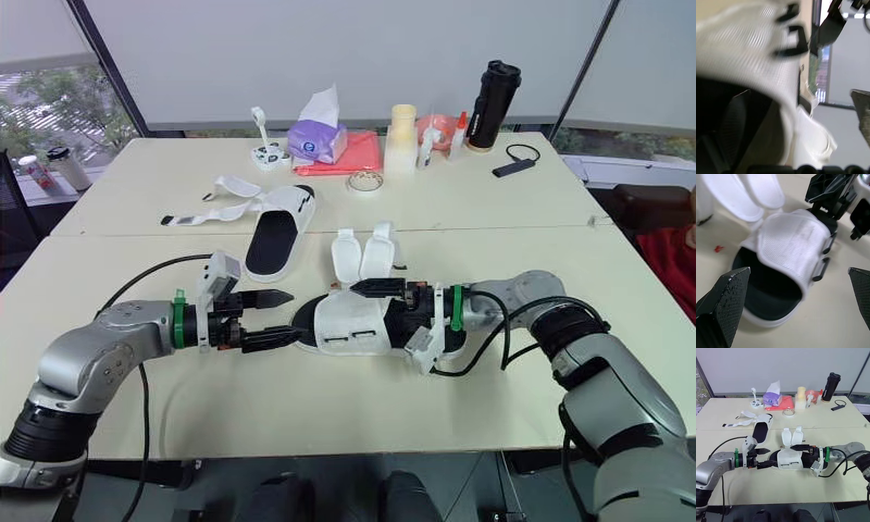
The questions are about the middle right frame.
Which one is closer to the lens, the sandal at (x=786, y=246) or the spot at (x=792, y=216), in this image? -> the sandal at (x=786, y=246)
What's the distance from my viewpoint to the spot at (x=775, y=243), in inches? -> 6.3 in
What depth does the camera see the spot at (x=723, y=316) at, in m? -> 0.062 m
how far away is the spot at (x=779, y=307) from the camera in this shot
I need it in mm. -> 153 mm
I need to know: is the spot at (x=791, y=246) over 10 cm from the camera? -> yes
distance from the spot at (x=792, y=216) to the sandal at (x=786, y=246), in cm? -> 5.4 cm
